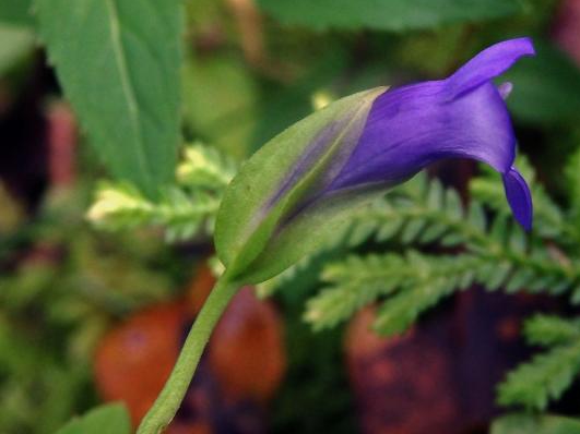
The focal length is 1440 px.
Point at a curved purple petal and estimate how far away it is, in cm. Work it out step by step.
Location: (441, 130)
Opposite edges: (321, 193), (533, 51)
Size in pixels = sqrt((533 - 321)^2 + (193 - 51)^2) = 255 px
True size: about 2.2 cm
Depth = focal length * true size / size in pixels = 1440 * 2.2 / 255 = 12.4 cm
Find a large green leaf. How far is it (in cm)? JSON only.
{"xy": [118, 48], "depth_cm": 16.1}
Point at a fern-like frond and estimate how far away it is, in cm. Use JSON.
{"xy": [573, 354], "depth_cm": 15.0}
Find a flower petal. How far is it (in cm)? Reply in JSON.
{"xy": [490, 63], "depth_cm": 12.2}
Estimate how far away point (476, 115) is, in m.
0.123
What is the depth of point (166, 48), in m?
0.159
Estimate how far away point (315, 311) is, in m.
0.153
